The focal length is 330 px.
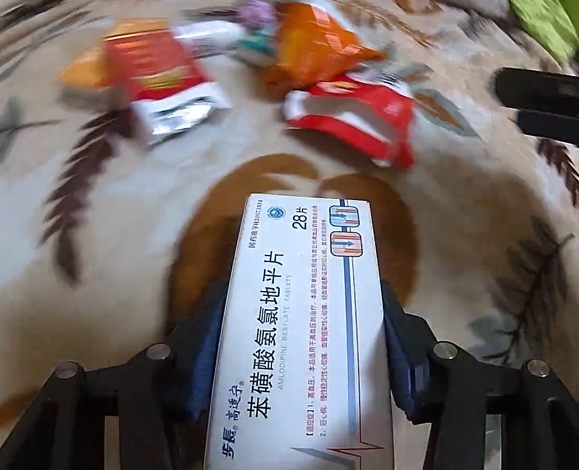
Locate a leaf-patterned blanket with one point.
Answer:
(13,222)

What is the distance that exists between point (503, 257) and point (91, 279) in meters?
0.217

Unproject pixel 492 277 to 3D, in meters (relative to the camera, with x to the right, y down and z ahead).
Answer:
(0.111, 0.026, 0.154)

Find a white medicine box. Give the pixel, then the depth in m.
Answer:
(304, 339), 0.096 m

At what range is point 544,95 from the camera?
99mm

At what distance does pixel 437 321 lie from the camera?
0.138 m

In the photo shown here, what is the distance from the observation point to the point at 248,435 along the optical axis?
7.7 centimetres

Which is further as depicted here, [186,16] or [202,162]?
[186,16]

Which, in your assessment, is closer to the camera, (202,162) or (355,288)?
(355,288)

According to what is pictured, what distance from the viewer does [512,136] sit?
0.787 ft

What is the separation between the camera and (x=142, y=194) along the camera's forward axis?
15.7 centimetres

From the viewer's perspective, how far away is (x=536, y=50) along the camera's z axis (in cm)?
41.4

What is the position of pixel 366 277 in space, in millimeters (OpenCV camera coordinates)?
(26, 15, 110)

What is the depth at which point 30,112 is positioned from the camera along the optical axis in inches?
6.53

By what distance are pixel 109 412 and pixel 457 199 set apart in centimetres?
20.3

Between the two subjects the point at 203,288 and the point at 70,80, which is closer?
the point at 203,288

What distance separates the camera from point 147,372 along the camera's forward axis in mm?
73

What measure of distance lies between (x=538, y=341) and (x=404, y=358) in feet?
0.416

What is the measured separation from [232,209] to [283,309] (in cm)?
7.3
